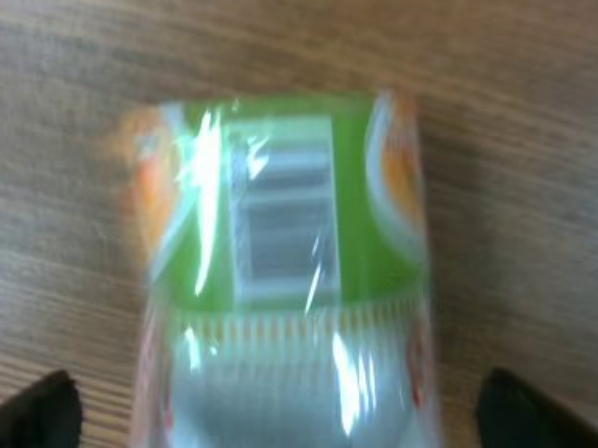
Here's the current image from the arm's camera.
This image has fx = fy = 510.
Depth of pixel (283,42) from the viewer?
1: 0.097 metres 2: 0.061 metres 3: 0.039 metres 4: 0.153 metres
4
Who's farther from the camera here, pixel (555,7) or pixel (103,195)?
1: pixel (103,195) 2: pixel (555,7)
1
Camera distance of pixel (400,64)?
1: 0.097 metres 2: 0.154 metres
2
